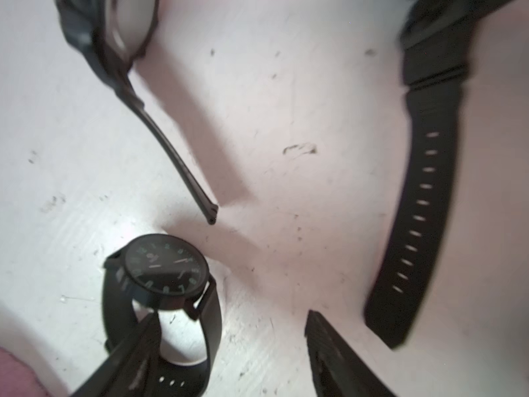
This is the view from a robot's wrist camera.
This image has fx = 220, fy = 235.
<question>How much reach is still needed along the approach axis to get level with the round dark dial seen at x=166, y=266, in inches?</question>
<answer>0.5</answer>
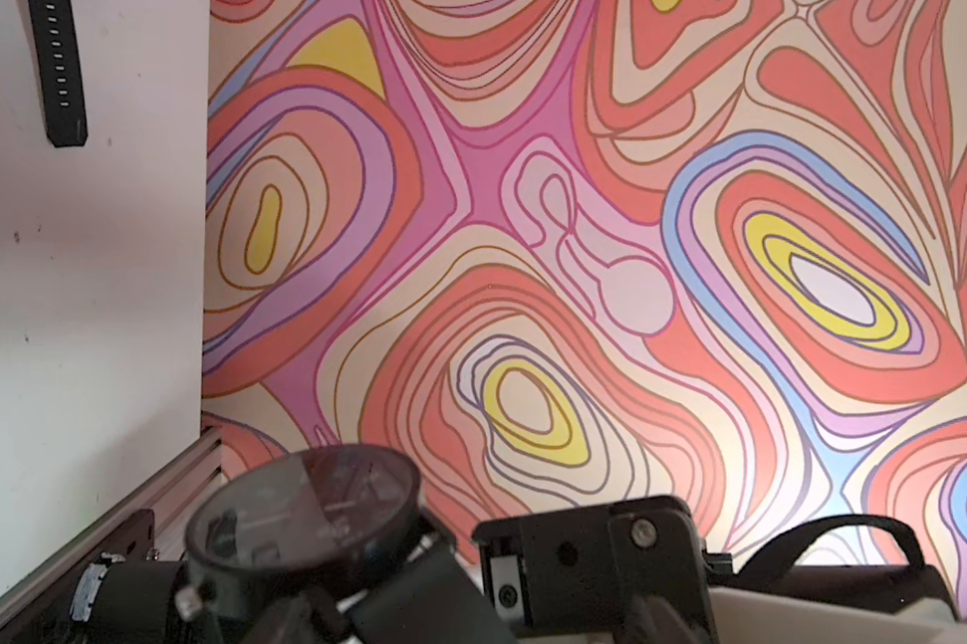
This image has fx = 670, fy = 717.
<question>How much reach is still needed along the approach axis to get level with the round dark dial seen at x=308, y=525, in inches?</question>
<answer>0.5</answer>
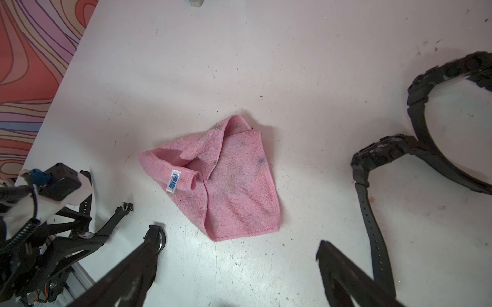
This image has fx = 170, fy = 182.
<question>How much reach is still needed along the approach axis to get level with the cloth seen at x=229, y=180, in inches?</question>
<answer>6.2</answer>
